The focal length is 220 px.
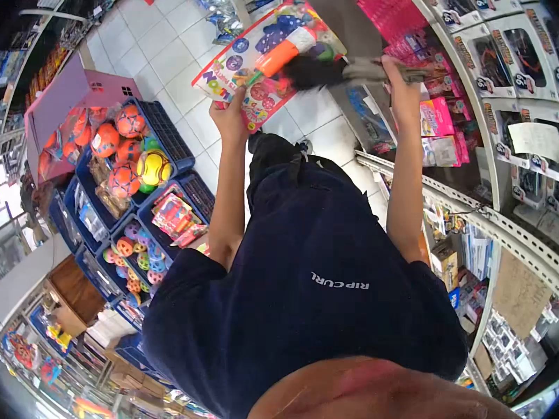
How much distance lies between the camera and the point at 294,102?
122.9 cm

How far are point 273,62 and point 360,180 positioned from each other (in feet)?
3.747

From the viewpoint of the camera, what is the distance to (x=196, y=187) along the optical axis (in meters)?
1.291

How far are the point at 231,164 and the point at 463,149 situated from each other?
26.46 inches

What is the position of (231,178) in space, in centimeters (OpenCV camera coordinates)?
(-9.2, -5.8, 40.3)

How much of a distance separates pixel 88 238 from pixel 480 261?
2.696 m

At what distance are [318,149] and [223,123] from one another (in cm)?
102.3

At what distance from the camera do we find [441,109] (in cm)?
42.0

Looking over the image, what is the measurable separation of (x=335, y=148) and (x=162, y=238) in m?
1.316

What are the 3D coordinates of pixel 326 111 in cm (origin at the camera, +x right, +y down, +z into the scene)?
(30.0, -62.6, 124.7)

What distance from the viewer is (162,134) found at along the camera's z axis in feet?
3.568

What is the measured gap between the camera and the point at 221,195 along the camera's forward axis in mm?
407

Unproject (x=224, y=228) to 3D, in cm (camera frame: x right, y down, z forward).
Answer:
(-10.6, 3.7, 40.3)

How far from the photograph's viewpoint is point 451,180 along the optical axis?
68.8 centimetres

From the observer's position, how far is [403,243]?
330 millimetres

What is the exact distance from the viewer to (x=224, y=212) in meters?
0.405

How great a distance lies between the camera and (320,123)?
1.255 m
